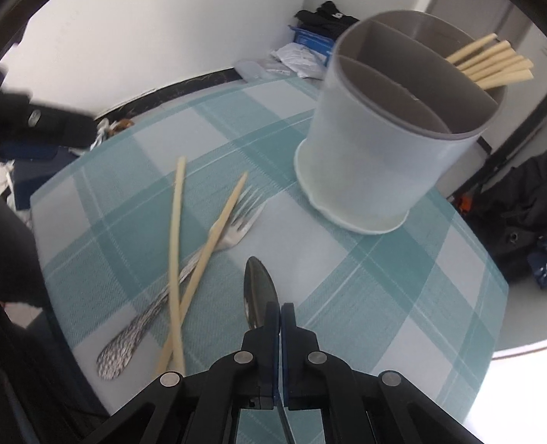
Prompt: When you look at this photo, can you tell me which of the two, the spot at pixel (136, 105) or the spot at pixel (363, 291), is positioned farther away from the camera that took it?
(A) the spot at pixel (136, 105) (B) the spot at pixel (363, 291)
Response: A

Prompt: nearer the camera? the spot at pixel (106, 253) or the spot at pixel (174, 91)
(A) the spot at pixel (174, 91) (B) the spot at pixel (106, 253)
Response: B

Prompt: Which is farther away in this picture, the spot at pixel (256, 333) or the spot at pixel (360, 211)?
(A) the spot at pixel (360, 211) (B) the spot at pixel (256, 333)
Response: A

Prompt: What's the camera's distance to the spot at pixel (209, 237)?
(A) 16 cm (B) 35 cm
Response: A

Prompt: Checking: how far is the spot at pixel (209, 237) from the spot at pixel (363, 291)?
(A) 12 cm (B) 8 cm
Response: A

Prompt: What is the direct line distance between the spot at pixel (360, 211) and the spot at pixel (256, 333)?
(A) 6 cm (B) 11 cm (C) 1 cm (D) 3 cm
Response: B

